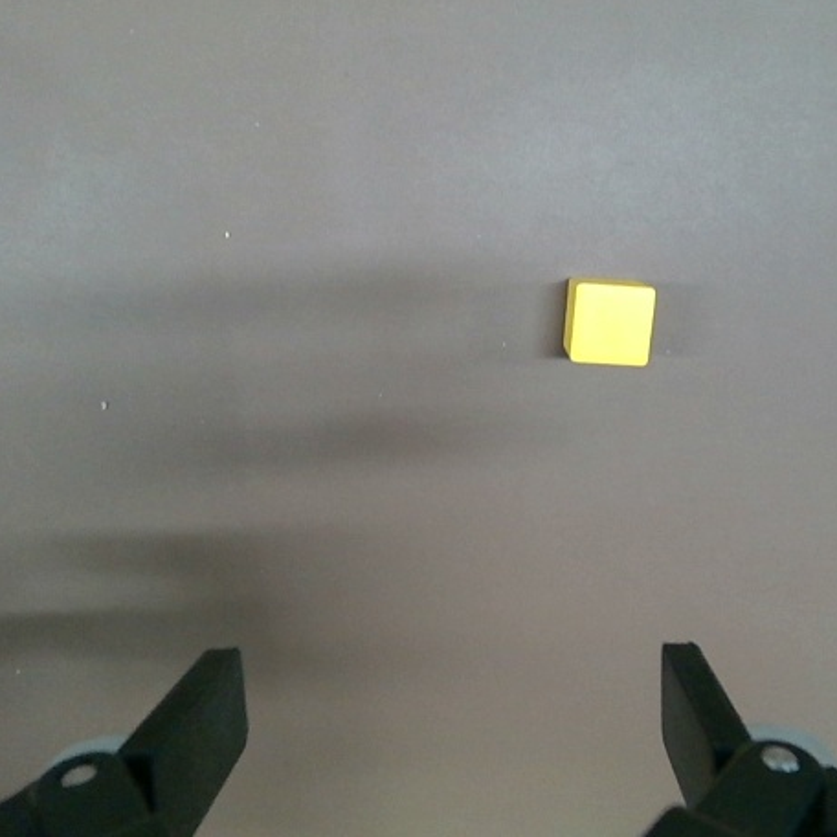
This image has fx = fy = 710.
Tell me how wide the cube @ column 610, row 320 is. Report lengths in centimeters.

5.6cm.

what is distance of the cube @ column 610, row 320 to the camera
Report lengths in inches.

17.4in.

